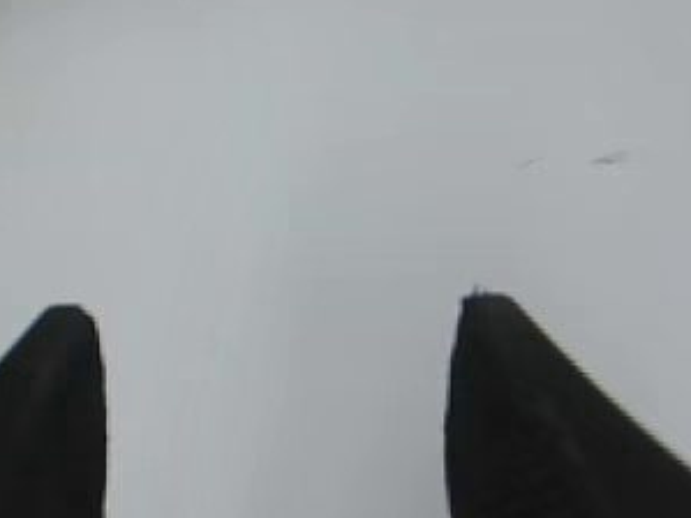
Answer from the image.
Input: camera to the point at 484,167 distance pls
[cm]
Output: 39.6 cm or so.
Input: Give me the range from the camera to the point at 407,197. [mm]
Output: 388 mm, roughly.
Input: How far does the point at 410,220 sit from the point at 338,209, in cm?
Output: Around 2.4 cm.
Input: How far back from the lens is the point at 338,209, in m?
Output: The depth is 0.385 m.
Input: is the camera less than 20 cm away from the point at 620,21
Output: No.
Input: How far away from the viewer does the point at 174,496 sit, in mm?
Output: Maybe 332 mm.
